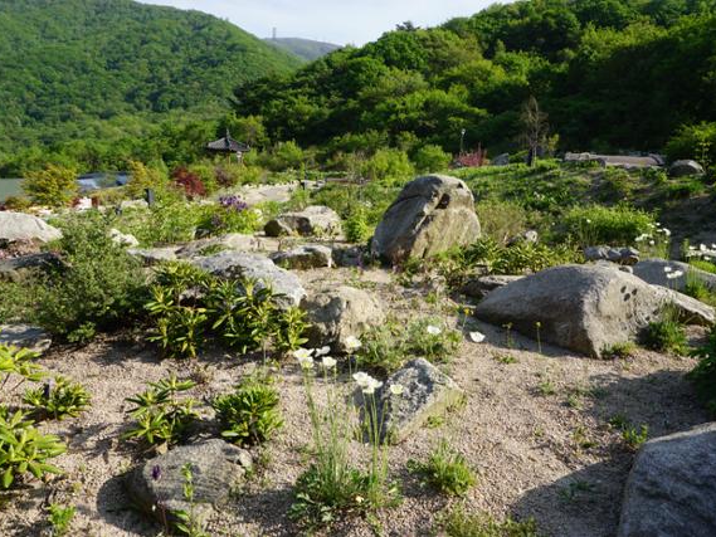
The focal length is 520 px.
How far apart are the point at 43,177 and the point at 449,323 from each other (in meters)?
13.3

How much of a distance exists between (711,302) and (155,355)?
226 inches

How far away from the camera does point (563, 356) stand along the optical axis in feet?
14.9

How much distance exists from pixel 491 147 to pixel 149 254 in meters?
31.2

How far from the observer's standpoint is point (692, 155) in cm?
1273

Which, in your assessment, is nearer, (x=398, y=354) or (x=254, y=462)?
(x=254, y=462)

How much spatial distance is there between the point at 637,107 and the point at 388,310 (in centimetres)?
3291

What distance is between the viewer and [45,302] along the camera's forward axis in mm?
4317

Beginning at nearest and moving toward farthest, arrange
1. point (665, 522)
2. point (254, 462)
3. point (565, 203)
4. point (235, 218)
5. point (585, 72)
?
point (665, 522) < point (254, 462) < point (235, 218) < point (565, 203) < point (585, 72)

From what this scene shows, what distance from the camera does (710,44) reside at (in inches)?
1151

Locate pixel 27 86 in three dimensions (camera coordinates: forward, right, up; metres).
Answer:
(65.81, -42.50, 23.43)

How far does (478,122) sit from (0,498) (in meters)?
38.3

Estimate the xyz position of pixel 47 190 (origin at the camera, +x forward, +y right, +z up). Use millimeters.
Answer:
(14021, -8497, 2133)

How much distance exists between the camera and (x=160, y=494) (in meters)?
2.66

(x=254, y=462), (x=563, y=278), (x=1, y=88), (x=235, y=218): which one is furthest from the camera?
(x=1, y=88)

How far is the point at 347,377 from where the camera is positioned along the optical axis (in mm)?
4058

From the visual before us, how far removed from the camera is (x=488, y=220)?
352 inches

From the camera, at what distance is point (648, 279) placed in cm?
618

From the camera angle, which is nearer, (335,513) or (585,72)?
(335,513)

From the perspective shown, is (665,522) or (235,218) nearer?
(665,522)

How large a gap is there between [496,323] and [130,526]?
3.71m

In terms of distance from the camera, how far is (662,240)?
8574 mm

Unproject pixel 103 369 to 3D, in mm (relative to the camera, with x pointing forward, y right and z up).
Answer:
(4053, -2004, -793)
